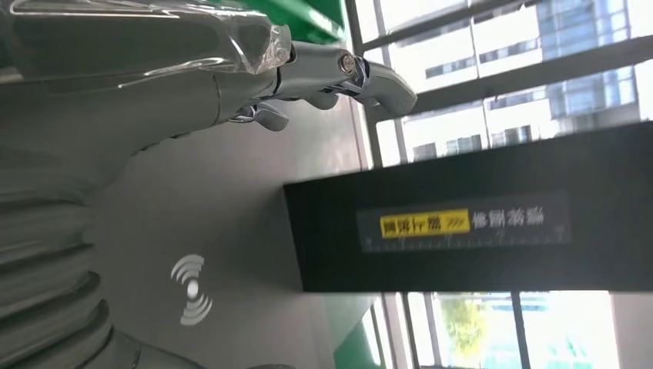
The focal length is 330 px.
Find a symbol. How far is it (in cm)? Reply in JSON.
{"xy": [186, 269], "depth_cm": 28.7}
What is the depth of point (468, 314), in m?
3.154
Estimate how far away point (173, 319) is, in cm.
26.8
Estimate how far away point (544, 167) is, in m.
0.310
